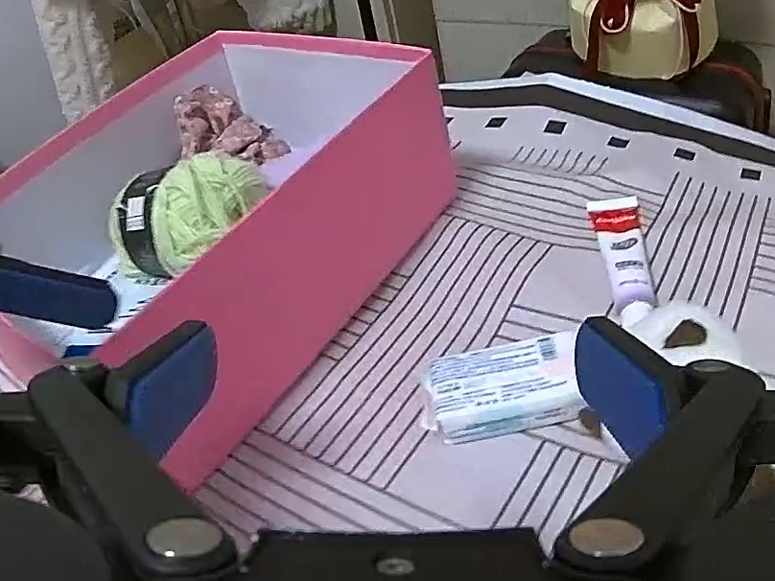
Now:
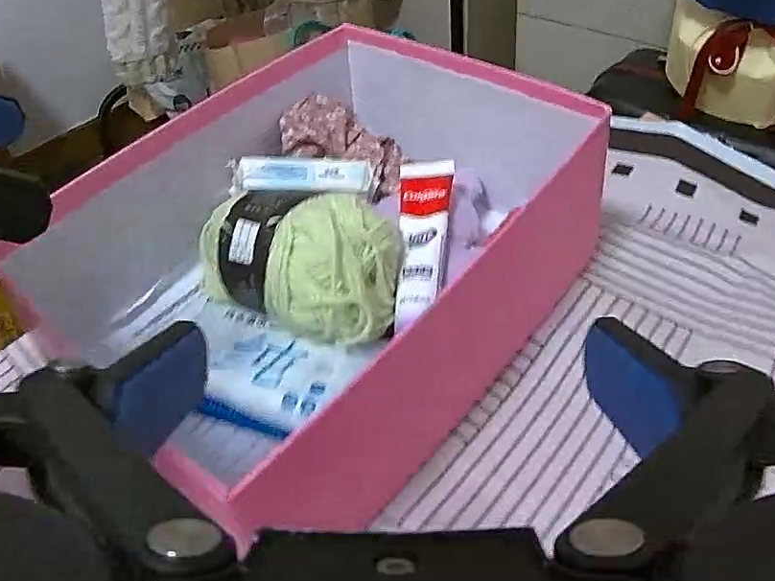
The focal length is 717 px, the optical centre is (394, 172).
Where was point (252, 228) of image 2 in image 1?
[140, 200]
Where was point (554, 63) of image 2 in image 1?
[474, 59]
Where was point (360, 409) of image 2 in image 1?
[197, 305]
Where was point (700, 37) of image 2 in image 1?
[590, 3]
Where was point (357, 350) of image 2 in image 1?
hidden
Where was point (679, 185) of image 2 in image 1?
[548, 125]
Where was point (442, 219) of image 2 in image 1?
hidden
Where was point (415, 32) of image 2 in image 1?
hidden
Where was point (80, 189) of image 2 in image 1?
out of view
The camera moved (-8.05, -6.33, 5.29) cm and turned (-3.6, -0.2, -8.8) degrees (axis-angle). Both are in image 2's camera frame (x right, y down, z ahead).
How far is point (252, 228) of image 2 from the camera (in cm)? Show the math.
In image 1: (140, 200)
Lens distortion: too large to triangulate
Depth by eye ≈ 37.7 cm
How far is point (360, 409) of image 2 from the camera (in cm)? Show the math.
In image 1: (197, 305)
Lens distortion: too large to triangulate
Depth by eye ≈ 25.9 cm
